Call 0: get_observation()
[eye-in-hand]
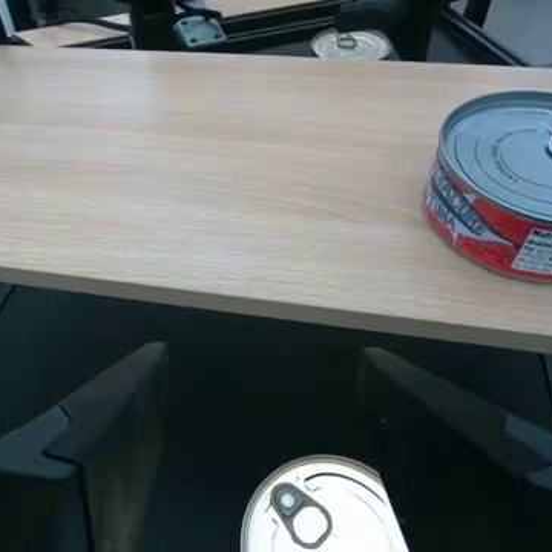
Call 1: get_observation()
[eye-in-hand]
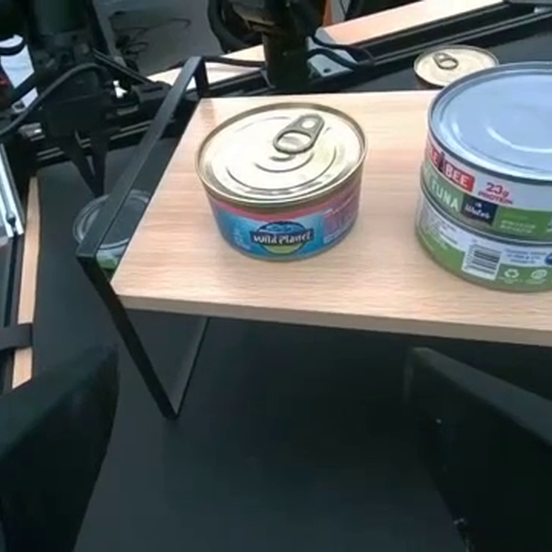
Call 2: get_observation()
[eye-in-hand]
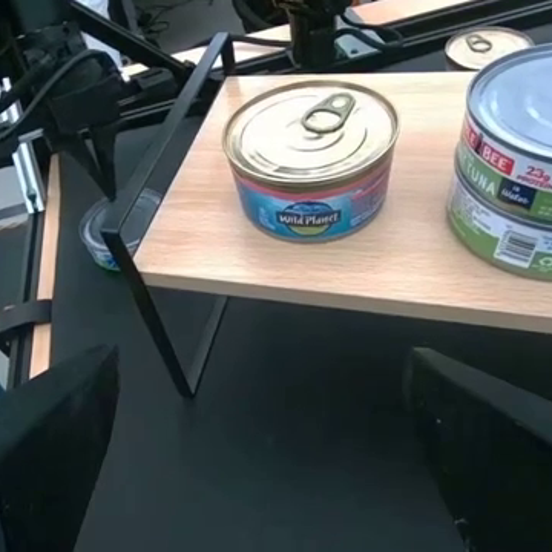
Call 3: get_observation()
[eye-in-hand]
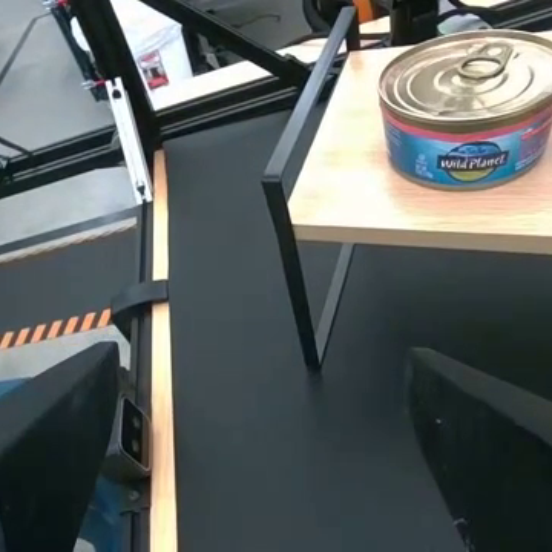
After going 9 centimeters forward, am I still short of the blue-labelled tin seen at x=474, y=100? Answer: yes
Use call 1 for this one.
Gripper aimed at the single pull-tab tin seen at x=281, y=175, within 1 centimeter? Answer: no
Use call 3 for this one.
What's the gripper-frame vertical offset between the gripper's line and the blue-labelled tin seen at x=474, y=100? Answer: It's 5.3 centimeters up.
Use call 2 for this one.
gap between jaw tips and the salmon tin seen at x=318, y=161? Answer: I estimate 14.6 centimeters.
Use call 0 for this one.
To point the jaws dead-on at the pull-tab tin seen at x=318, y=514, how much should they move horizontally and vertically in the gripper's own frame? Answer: 3.8 centimeters right and 13.9 centimeters down to line up with the pull-tab tin seen at x=318, y=514.
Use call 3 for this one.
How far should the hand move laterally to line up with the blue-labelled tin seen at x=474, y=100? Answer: It's 10.9 centimeters right.
